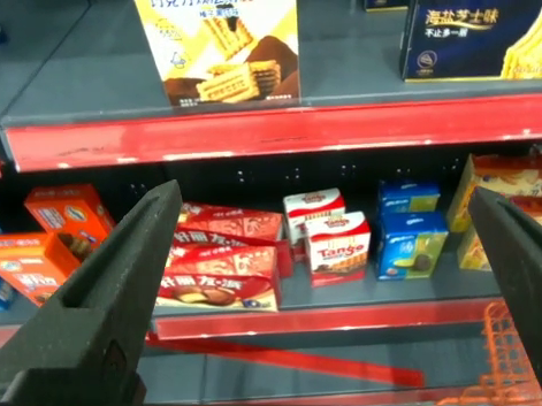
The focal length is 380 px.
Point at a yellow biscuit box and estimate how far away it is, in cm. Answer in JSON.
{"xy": [222, 40], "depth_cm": 28.0}
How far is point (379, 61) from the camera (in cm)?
37.2
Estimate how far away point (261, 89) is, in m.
0.314
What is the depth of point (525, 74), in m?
0.345
